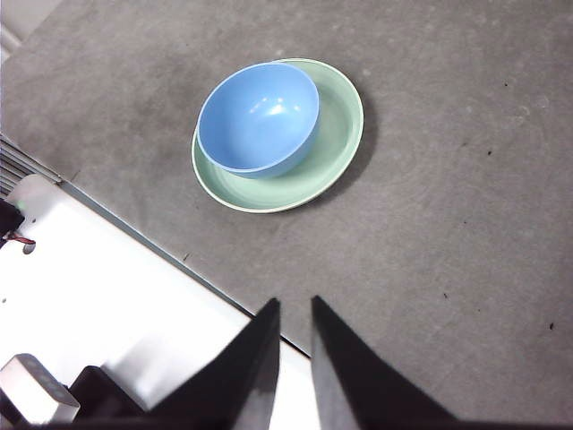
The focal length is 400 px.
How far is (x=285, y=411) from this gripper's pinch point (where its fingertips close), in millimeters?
267

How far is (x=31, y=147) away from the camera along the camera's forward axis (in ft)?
1.920

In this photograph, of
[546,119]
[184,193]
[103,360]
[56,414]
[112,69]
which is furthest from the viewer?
[112,69]

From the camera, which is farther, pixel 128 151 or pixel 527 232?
pixel 128 151

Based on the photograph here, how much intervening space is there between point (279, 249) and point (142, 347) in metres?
0.169

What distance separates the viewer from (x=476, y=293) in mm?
346

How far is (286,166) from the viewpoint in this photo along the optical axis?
0.403 m

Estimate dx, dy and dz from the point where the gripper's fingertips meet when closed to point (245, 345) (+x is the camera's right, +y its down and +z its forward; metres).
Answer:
(-0.012, 0.000, -0.032)

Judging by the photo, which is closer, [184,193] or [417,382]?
[417,382]

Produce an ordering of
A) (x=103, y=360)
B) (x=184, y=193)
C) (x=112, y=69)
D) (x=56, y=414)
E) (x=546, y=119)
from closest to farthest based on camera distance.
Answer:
(x=56, y=414), (x=546, y=119), (x=103, y=360), (x=184, y=193), (x=112, y=69)

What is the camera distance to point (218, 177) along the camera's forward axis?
469 mm

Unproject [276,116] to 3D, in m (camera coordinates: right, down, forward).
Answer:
(-0.020, -0.113, 0.467)

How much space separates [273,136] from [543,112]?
274mm

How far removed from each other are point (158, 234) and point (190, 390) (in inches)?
16.21

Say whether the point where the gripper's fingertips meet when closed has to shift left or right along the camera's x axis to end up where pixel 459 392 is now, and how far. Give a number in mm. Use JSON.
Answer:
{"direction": "right", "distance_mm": 130}

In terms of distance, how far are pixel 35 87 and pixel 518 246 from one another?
27.85 inches

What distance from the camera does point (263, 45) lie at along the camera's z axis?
53.8 centimetres

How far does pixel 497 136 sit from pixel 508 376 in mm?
220

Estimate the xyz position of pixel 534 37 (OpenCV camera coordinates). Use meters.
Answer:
(0.255, -0.187, 0.429)

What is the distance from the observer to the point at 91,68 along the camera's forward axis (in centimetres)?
61.9

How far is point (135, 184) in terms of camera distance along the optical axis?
1.648 ft

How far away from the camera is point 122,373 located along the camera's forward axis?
40.5 centimetres

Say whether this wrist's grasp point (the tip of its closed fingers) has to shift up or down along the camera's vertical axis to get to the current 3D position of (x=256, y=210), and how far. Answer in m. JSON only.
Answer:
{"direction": "up", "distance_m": 0.034}

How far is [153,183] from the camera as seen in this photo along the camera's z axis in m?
0.496

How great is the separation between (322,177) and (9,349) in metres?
0.400

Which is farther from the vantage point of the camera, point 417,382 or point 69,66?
point 69,66

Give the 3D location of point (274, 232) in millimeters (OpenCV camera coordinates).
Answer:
(-20, 20, 424)
